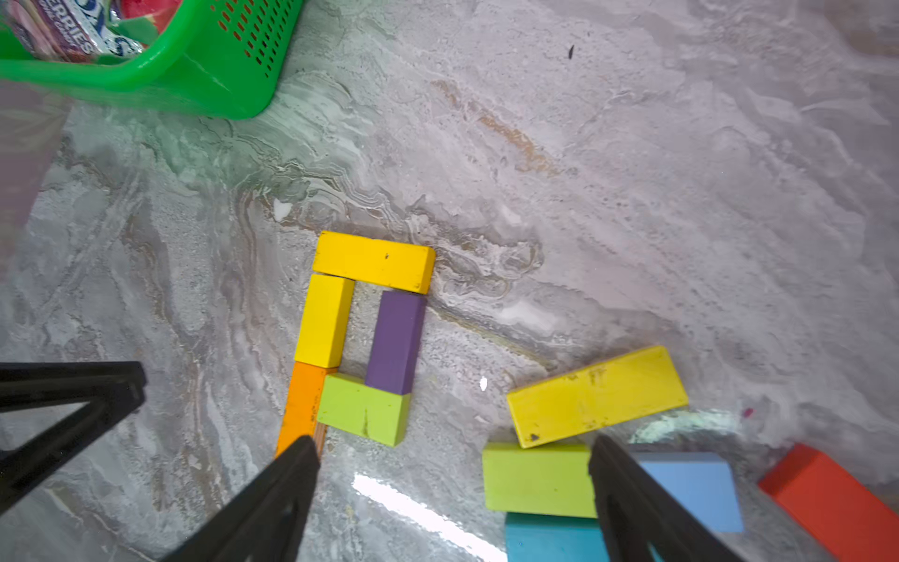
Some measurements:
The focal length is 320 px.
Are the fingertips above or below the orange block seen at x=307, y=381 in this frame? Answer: below
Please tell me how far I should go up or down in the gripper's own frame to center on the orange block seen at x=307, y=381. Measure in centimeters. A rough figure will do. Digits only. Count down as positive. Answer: 5
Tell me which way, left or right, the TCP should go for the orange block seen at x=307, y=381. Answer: left
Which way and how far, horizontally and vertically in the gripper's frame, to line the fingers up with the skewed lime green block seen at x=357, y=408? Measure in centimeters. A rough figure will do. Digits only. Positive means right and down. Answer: (-5, 6)
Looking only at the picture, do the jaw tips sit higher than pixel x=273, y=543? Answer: yes
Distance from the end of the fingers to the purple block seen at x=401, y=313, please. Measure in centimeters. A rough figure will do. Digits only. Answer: 9
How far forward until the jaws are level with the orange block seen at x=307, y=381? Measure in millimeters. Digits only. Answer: 82
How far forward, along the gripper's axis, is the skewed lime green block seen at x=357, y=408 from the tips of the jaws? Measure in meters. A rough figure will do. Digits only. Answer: 0.07
